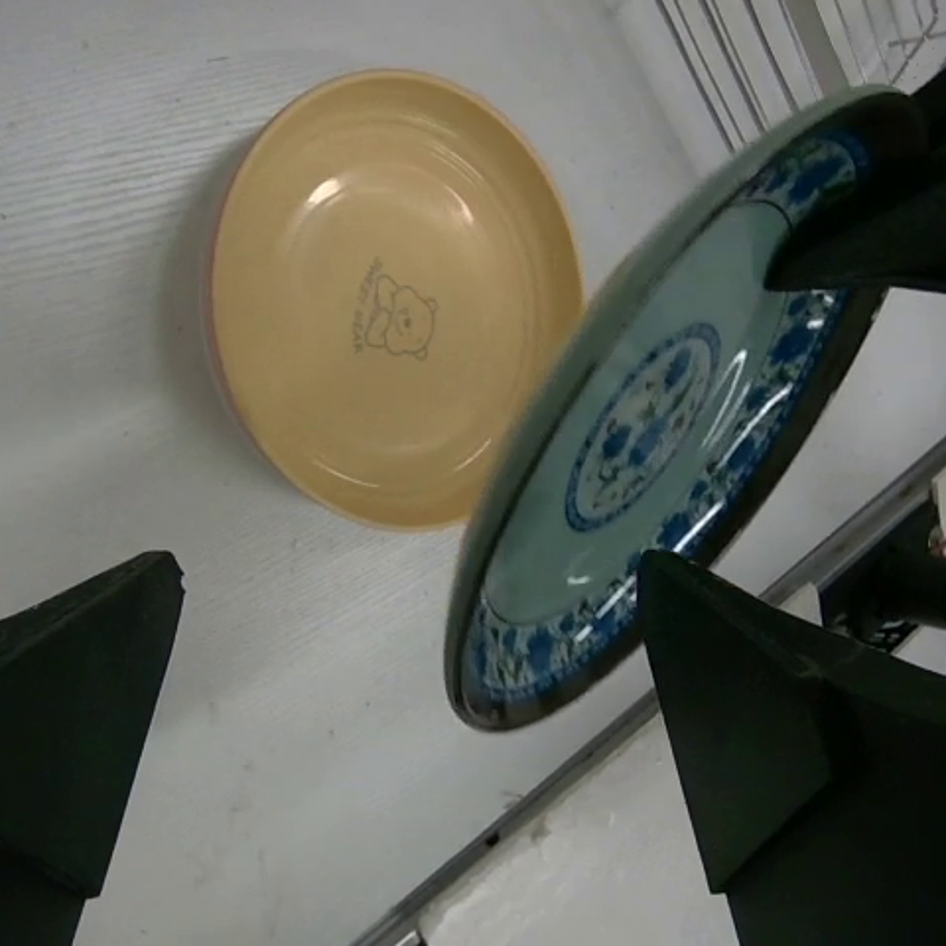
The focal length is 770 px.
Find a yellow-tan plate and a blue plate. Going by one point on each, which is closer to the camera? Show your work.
Yellow-tan plate: at (399, 304), depth ≈ 35.9 cm
Blue plate: at (696, 379), depth ≈ 17.9 cm
Depths: 17.9 < 35.9
Answer: blue plate
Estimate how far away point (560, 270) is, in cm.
39.5
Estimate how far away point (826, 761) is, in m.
0.078
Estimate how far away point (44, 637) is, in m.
0.101
